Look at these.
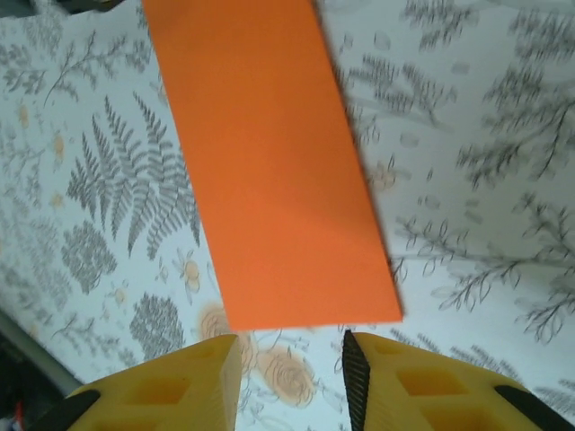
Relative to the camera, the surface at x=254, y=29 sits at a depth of 152 mm.
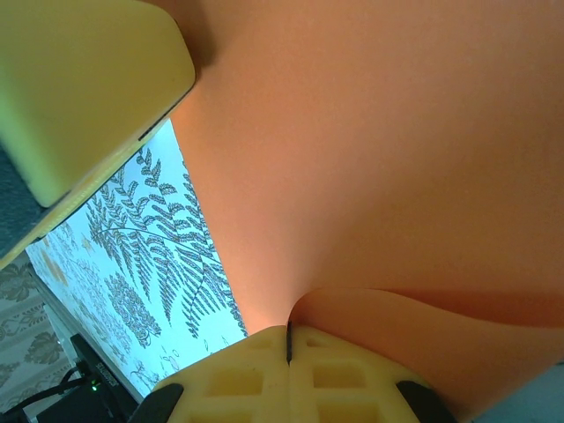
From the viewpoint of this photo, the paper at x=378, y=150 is 59 mm away.
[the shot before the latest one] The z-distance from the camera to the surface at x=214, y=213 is 182 mm.
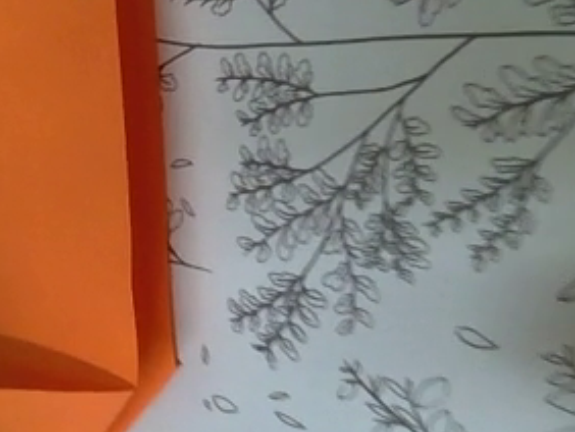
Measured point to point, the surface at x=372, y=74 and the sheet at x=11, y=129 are 80 mm apart.
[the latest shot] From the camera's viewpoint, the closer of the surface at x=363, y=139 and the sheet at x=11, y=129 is the surface at x=363, y=139.
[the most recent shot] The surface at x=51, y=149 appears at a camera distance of 154 mm.
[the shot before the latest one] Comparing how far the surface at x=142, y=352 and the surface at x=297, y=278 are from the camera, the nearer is the surface at x=297, y=278.
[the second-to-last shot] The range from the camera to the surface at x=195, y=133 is 93 mm.
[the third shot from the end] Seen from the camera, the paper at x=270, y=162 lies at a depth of 158 mm.
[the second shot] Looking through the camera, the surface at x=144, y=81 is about 62 mm away.
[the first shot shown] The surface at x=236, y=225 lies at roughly 175 mm from the camera.
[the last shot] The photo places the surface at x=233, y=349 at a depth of 144 mm.
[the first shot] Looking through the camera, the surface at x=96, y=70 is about 220 mm away.
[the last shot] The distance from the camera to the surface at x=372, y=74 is 121 mm.
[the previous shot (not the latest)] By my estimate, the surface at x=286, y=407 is 55 mm from the camera.
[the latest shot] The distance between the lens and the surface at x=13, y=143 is 160 mm.
